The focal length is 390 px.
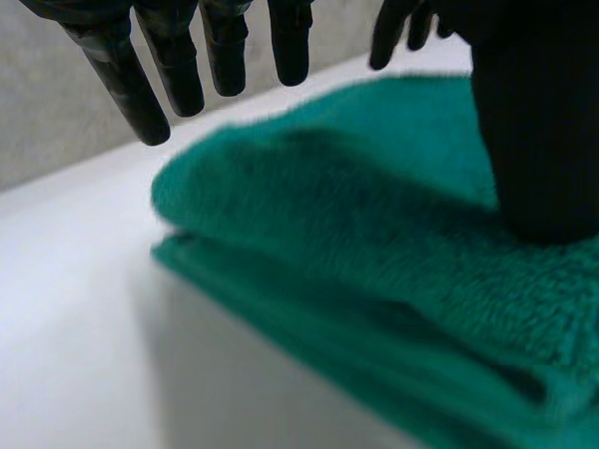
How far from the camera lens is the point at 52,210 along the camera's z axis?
37.2 centimetres

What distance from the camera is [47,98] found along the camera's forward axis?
513 millimetres

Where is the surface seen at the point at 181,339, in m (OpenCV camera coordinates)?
(-0.059, 0.057, 0.194)

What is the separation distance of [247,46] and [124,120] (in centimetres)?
22.4

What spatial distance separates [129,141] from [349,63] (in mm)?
406

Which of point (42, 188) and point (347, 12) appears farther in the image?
point (347, 12)

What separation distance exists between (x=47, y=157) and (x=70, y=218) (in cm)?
26.0

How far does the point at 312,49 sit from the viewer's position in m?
0.69

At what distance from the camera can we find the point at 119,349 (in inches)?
7.55

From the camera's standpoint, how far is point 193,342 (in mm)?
193

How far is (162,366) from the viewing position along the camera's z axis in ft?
0.60

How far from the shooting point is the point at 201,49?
0.59m

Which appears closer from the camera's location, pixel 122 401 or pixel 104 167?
pixel 122 401

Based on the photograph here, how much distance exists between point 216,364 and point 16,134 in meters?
0.50

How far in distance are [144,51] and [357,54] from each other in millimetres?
385

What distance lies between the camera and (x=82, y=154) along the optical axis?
55.3 centimetres

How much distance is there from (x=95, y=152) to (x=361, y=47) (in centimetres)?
50.3

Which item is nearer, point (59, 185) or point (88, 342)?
point (88, 342)

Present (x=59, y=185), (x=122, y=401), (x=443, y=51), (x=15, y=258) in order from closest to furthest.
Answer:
1. (x=122, y=401)
2. (x=15, y=258)
3. (x=59, y=185)
4. (x=443, y=51)

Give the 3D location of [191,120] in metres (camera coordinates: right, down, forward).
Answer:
(-0.167, -0.161, 0.604)

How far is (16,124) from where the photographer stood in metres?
0.51

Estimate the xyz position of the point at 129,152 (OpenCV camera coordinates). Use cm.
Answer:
(-22.4, -9.5, 51.6)

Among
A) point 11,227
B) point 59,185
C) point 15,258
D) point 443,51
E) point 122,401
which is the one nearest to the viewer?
point 122,401
